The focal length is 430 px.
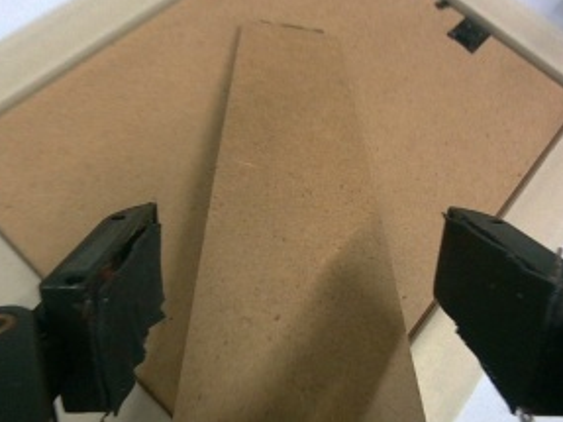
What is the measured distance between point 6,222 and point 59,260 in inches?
0.88

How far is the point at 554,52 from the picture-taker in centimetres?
19.3

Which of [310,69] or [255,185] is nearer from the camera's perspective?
[255,185]

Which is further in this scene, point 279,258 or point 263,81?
point 263,81

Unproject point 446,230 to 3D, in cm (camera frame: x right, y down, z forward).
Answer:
(3.7, 0.4, 9.7)

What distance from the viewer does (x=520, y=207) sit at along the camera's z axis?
0.529 ft

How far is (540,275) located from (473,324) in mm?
21

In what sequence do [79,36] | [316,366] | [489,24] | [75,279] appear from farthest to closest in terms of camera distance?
[489,24] → [79,36] → [316,366] → [75,279]

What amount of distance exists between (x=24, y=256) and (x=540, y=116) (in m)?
0.202

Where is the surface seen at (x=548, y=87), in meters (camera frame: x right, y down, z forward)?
(0.114, -0.053, 0.189)

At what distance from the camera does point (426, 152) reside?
0.166 m

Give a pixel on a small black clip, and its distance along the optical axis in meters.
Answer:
(467, 32), 0.193 meters

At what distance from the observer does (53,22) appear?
6.28 inches

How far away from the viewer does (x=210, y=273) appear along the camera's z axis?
0.095 m

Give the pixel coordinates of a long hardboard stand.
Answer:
(291, 279)

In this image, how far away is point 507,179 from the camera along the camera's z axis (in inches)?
6.60

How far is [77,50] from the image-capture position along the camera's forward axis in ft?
0.513

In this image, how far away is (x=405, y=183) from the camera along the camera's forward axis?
6.29 inches

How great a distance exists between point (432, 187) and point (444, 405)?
0.075 metres
